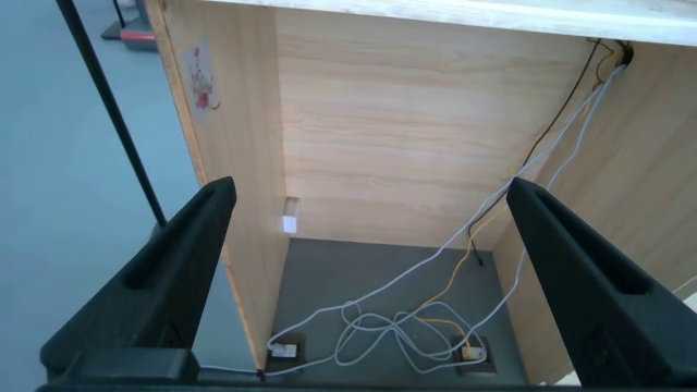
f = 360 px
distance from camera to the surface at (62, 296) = 112.1 cm.
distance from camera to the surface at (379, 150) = 101.6 cm.
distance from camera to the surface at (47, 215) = 127.8 cm.
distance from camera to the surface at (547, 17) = 28.6 cm.
